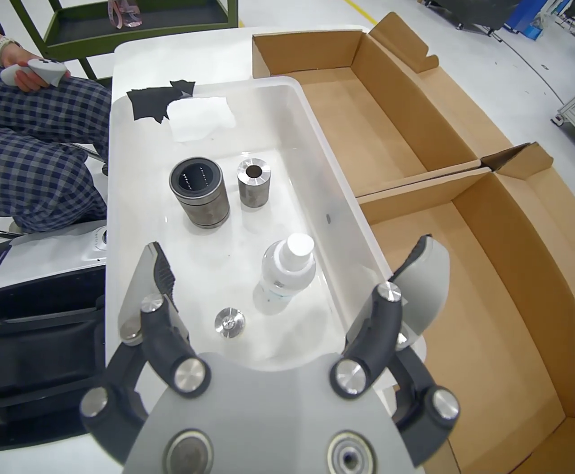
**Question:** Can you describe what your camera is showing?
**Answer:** My open gripper is over a white bin holding metal cylindrical parts, a small metal disc and a white-capped bottle, with open cardboard boxes to the right and a seated person partly visible on the left.

**Question:** distance from the steel bushing located at (253,183) to the small steel disc located at (228,322)? (in millimetres) No need to be exact. Digits only.
**Answer:** 151

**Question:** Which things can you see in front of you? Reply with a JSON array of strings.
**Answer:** ["white bin", "dark-topped metal cylinder", "hollow metal cylinder", "small metal disc", "bottle with white cap", "open cardboard boxes", "black tape", "green cart", "person in checked clothing", "gripper fingers"]

**Question:** Give me the range from the camera to the point located at (199,193). (in millimetres) No need to be exact. Digits only.
**Answer:** 204

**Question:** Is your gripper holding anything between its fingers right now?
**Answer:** No, it's empty.

**Question:** Is the steel bushing located at (253,183) in front of the point at (374,63), as seen from the camera?
**Answer:** yes

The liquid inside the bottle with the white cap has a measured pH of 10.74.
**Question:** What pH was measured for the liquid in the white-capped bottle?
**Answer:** The liquid's measured pH is 10.74.

